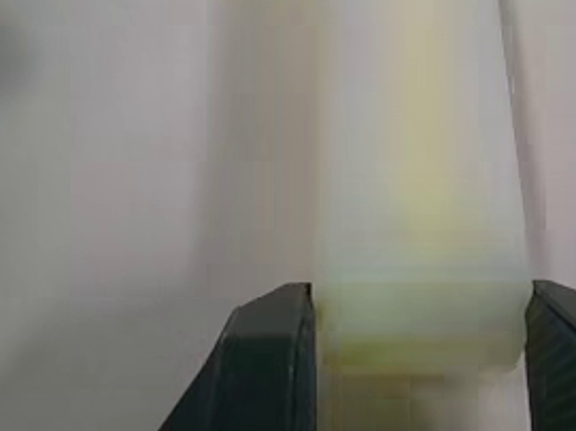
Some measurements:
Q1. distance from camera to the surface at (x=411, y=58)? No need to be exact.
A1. Looks like 10 cm.

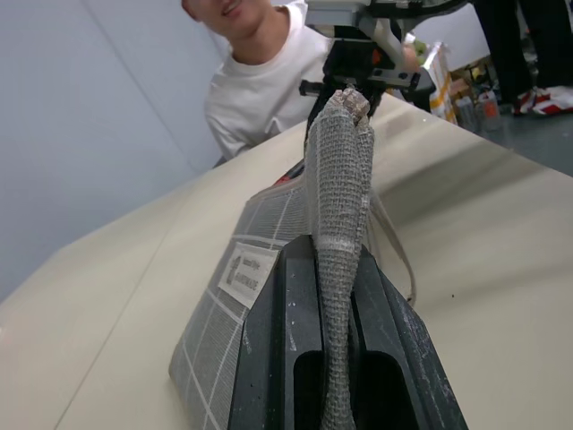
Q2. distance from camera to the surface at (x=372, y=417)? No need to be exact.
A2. Looks like 6 cm.

